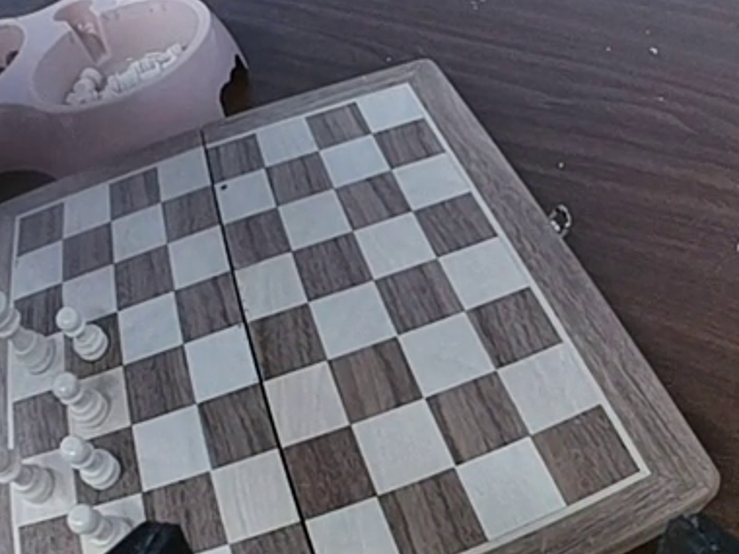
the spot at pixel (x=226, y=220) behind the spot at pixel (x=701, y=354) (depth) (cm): 5.4
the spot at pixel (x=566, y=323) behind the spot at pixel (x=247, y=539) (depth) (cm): 3.6
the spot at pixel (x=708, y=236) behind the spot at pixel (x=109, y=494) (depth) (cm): 6.2
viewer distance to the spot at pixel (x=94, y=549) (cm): 22.7
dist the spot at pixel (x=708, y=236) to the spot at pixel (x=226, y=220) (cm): 24.3
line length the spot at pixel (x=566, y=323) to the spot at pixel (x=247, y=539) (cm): 15.0
